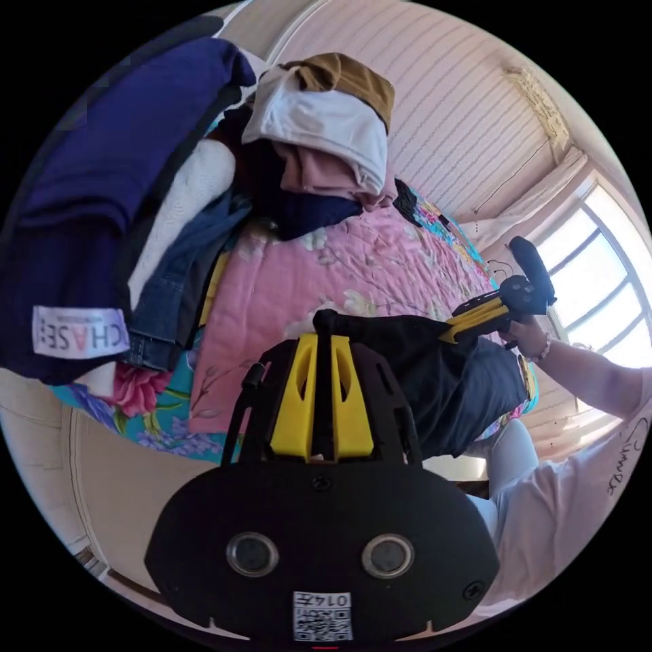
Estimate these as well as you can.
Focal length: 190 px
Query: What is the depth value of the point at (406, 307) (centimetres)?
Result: 35.9 cm
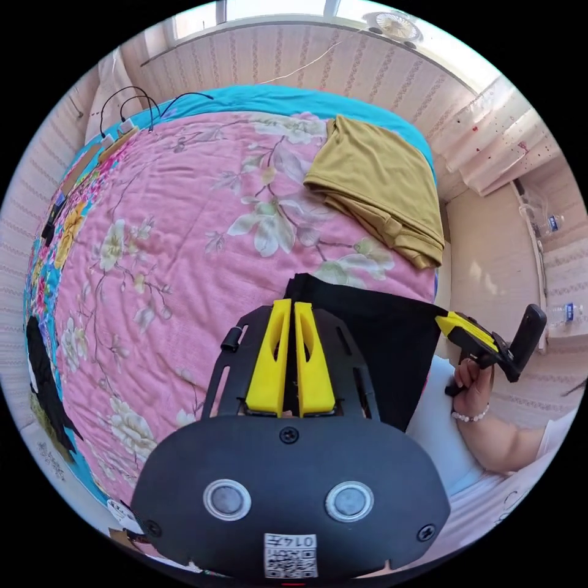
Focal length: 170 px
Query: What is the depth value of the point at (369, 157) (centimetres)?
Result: 23.8 cm
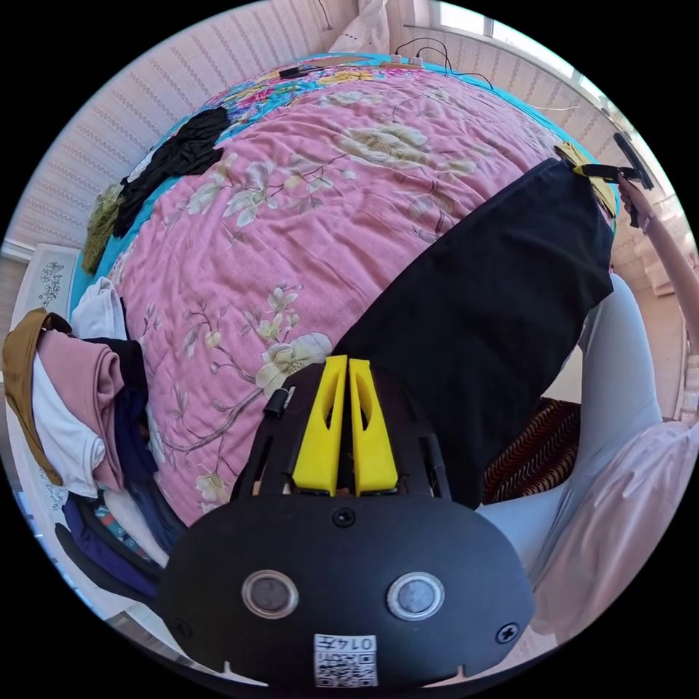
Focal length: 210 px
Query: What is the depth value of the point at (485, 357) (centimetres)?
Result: 19.8 cm
